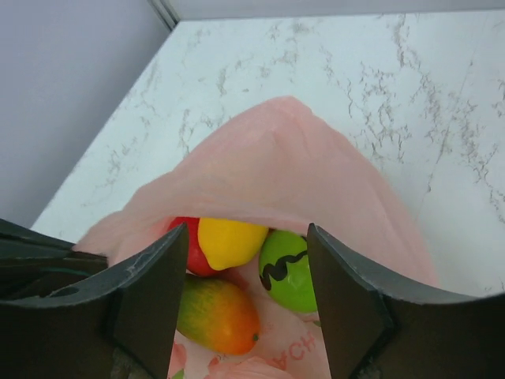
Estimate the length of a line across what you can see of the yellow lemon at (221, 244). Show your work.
Real size ≈ 5.5 cm
Edges: (198, 241), (258, 250)
Size in pixels = sqrt((258 - 198)^2 + (250 - 241)^2) = 61 px
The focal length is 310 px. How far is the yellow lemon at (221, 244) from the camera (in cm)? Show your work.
Distance from the camera = focal length * real size / size in pixels = 310 * 5.5 / 61 = 28.0 cm
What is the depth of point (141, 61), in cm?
71.4
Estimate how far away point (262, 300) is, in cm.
32.2
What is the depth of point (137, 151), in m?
0.54
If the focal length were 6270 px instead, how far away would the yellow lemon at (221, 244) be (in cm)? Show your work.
Distance from the camera = focal length * real size / size in pixels = 6270 * 5.5 / 61 = 565.3 cm
